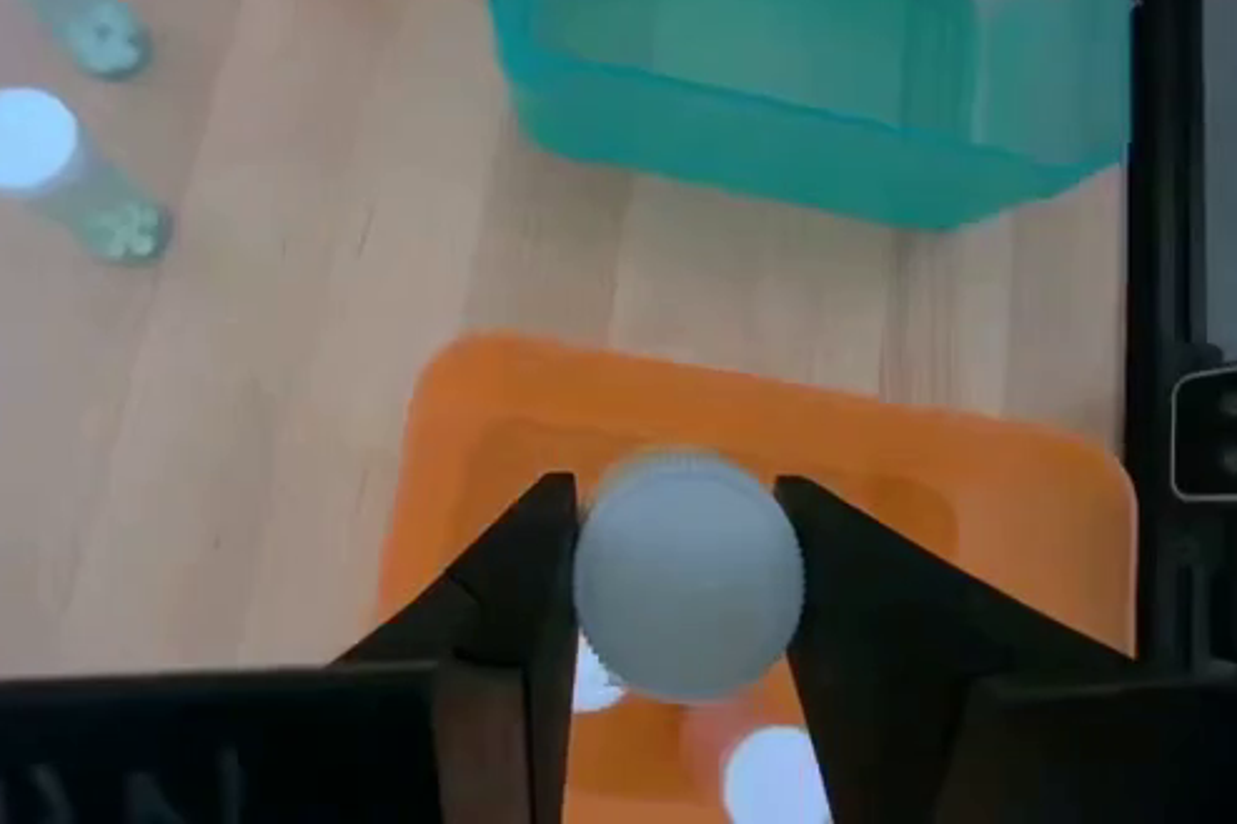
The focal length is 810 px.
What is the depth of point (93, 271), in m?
0.252
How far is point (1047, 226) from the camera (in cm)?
30.6
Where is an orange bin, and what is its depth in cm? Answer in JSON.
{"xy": [995, 489], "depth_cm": 27.9}
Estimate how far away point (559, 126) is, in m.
0.256
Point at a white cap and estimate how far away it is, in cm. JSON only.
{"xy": [689, 564], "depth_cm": 9.0}
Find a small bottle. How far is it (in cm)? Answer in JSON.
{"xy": [33, 161], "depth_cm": 19.6}
